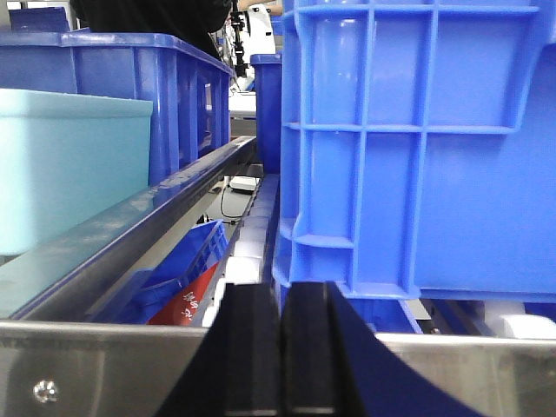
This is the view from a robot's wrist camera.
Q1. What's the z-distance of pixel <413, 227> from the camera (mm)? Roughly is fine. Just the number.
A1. 230

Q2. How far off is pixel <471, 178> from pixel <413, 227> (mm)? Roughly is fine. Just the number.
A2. 39

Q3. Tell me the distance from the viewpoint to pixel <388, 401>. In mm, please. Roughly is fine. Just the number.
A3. 64

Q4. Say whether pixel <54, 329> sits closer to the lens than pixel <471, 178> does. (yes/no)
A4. yes

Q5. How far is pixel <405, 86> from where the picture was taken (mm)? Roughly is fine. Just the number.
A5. 208

